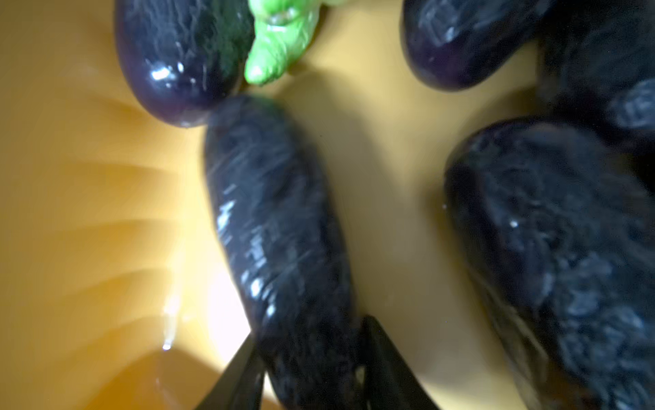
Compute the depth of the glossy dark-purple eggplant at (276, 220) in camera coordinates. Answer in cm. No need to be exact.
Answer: 6 centimeters
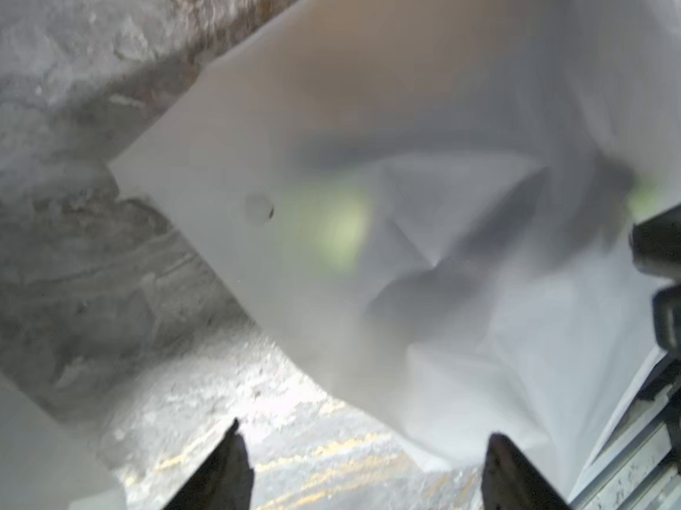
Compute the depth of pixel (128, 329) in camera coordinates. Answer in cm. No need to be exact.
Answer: 15 centimeters
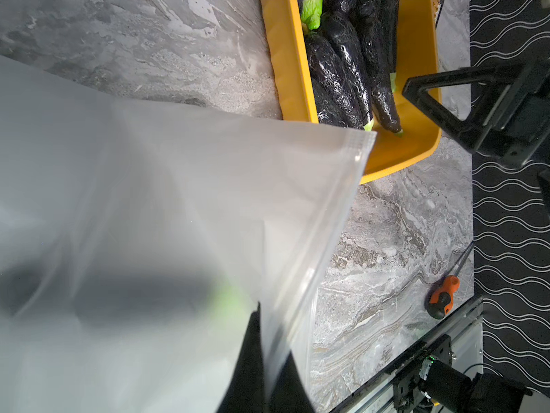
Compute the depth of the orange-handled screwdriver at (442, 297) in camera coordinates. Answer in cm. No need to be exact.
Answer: 47 centimeters
